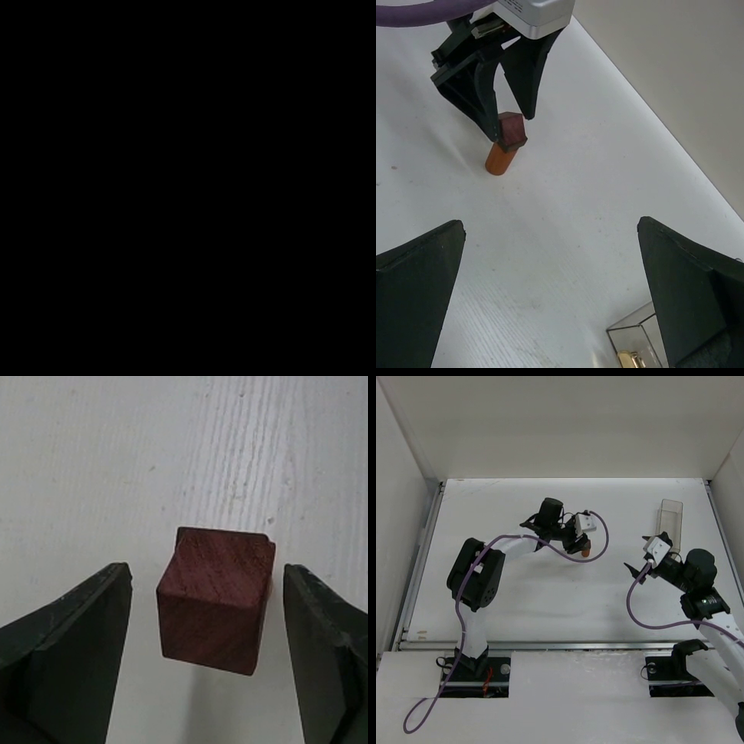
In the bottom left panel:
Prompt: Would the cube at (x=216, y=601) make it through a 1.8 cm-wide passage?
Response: No

